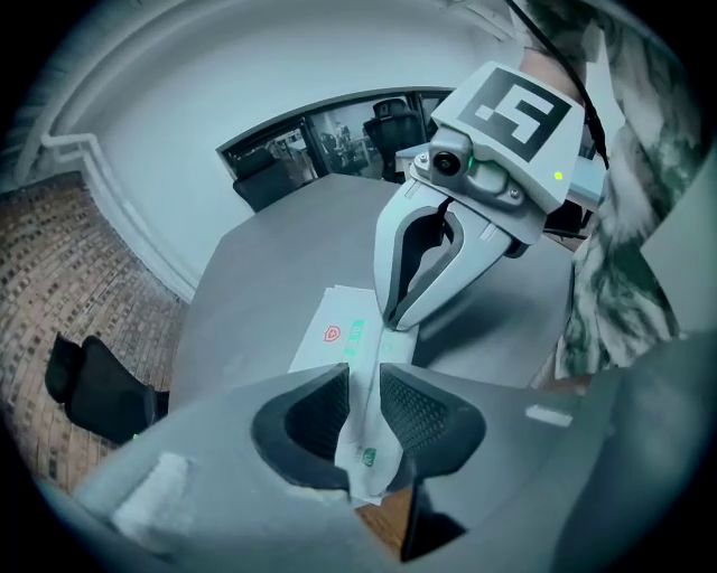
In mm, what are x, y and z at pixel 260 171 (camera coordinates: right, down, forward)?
(-847, -972, 1183)

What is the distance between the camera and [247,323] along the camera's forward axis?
263 millimetres

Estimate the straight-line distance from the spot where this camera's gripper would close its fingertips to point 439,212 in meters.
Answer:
0.12

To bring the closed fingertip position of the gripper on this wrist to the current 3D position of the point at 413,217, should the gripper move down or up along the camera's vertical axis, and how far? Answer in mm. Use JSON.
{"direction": "up", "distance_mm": 102}

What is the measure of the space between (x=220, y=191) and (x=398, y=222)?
72.21 inches

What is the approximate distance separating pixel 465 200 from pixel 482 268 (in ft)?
0.15

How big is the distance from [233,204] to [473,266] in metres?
1.88

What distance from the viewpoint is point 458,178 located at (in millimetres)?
89

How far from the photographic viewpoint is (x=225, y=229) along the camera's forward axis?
1.37m

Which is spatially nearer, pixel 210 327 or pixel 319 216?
pixel 210 327

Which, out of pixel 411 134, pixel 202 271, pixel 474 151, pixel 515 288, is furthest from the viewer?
pixel 202 271

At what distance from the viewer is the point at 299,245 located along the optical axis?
0.39 meters

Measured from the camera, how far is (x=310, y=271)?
1.004 feet

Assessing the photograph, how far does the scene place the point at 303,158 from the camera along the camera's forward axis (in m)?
1.56

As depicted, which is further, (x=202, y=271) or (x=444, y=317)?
(x=202, y=271)

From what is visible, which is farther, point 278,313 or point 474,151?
point 278,313

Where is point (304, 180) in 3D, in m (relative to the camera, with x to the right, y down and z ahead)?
(-0.625, -1.190, 1.721)

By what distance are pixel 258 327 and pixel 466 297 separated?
1.006 ft

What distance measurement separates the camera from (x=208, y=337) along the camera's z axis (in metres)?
0.27

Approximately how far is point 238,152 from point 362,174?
1469 millimetres

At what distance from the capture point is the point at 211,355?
23.7cm

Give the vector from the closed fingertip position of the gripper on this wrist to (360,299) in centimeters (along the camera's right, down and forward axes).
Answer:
(-0.7, -3.9, 5.3)

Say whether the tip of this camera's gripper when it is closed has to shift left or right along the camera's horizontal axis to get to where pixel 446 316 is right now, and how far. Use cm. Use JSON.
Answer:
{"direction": "right", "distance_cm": 9.1}

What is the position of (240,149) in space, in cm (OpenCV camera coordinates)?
(-115.0, -131.3, 118.1)

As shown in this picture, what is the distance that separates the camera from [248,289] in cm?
33.6

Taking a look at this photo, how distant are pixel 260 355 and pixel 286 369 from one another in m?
0.06

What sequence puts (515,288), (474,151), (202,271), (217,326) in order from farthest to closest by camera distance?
(202,271), (217,326), (515,288), (474,151)
